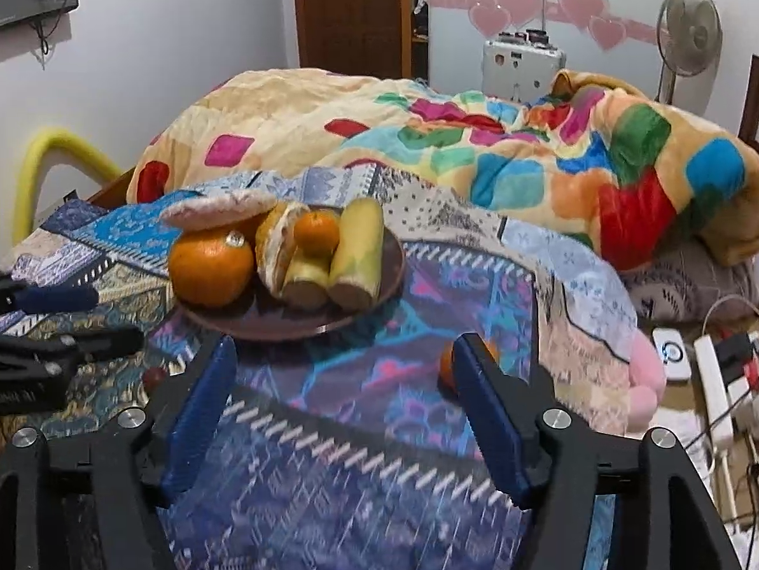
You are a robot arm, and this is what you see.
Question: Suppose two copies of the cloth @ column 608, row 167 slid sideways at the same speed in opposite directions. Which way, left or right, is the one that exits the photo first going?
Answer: right

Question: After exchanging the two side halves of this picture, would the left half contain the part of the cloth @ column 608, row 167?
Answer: yes

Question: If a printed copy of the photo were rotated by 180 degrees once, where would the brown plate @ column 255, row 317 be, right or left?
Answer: right

